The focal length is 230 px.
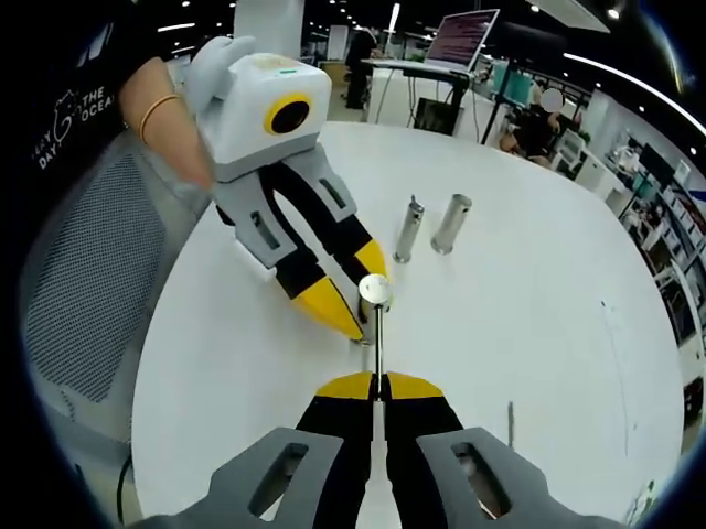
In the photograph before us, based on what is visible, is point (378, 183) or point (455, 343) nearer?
point (455, 343)

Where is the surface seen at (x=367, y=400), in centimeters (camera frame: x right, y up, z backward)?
(0.0, -5.1, -8.1)

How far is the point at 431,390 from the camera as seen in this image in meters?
0.084

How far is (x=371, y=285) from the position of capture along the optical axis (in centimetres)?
12.9

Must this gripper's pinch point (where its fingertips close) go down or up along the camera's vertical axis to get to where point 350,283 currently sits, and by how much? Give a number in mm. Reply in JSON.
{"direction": "up", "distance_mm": 49}

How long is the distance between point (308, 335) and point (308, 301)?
0.059 m

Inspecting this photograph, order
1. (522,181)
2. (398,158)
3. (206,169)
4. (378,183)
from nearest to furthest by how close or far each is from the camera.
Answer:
(206,169), (378,183), (398,158), (522,181)

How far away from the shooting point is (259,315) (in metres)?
0.176

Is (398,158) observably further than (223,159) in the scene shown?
Yes

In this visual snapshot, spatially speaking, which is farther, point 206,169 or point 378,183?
point 378,183

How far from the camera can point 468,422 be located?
0.452ft

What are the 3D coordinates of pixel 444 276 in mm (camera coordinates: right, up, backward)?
(75, -7, -221)

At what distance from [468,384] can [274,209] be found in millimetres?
188

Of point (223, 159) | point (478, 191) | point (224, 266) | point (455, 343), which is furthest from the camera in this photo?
point (478, 191)

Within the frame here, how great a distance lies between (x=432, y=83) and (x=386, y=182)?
187.5 centimetres

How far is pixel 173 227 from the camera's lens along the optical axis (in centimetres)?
23.4

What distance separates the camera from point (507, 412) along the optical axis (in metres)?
0.141

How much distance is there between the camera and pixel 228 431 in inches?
4.55

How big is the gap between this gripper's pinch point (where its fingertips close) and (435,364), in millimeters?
65

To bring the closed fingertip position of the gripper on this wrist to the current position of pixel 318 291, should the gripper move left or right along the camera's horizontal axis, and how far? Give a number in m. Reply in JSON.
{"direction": "left", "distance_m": 0.032}

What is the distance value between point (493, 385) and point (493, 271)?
0.125m

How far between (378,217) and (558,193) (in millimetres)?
517

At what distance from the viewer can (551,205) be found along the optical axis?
36.6 centimetres

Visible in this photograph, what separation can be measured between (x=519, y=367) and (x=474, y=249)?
0.460 feet

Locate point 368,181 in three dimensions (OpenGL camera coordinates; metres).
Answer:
(0.002, 0.123, -0.310)

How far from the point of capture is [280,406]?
0.136 metres

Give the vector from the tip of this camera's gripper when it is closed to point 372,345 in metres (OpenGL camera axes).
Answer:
(0.000, 0.003, -0.047)
